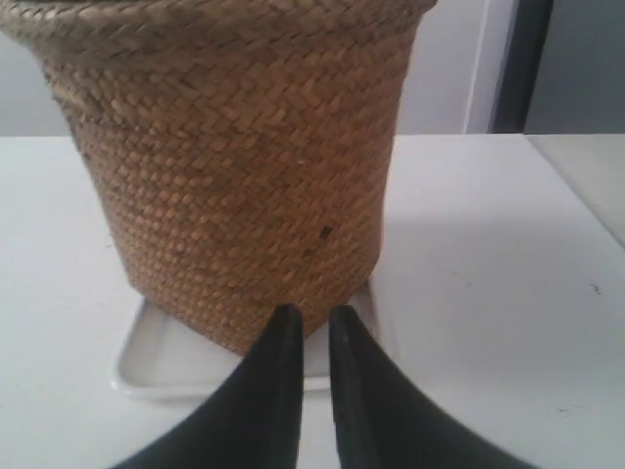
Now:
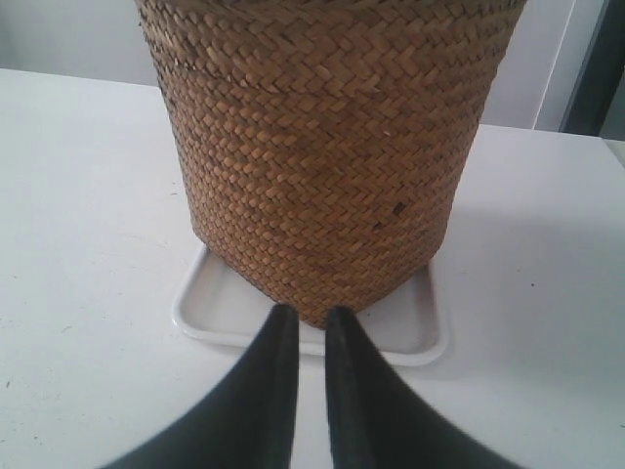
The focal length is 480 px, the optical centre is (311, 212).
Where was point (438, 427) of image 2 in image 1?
on the gripper
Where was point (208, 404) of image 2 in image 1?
on the gripper
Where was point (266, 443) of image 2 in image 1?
on the gripper
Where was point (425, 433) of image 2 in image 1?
on the gripper
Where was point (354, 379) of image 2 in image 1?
on the gripper
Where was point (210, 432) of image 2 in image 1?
on the gripper
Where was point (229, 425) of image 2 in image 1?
on the gripper
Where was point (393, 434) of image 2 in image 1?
on the gripper
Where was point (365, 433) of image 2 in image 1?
on the gripper
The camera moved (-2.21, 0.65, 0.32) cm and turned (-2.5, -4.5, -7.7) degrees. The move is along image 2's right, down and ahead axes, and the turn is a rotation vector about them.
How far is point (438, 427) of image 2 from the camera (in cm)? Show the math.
Match in image 1: it moves with the camera, so can't triangulate
Depth ≈ 6.9 cm
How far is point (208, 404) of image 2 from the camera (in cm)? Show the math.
Match in image 1: it moves with the camera, so can't triangulate
Depth ≈ 7.6 cm
